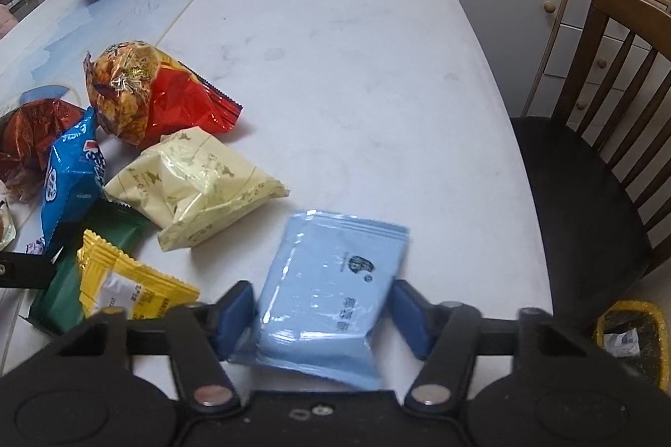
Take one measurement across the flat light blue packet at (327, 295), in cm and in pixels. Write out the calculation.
True span: about 5.2 cm
Edges: (264, 282), (383, 308)
Span in the image = sqrt((383 - 264)^2 + (308 - 282)^2) = 122 px
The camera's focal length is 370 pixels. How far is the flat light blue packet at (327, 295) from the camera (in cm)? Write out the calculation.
Distance from the camera = focal length * true span / span in the image = 370 * 5.2 / 122 = 15.8 cm
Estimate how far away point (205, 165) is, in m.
0.168
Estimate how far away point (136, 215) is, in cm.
18.9
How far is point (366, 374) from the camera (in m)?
0.131
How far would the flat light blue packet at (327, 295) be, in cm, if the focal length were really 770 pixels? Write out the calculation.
Distance from the camera = focal length * true span / span in the image = 770 * 5.2 / 122 = 32.8 cm
